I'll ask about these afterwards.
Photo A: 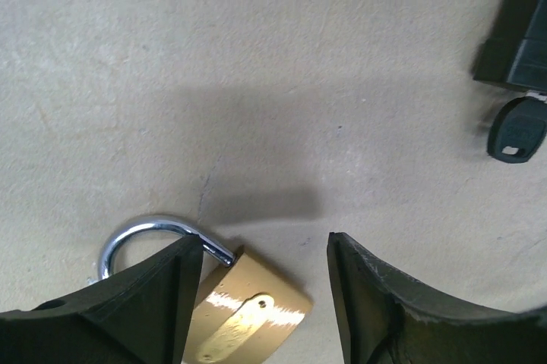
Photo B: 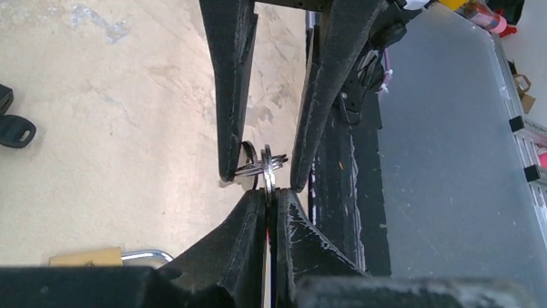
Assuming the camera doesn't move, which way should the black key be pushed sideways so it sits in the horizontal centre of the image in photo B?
right

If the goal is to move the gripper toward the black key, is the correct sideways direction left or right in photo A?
right

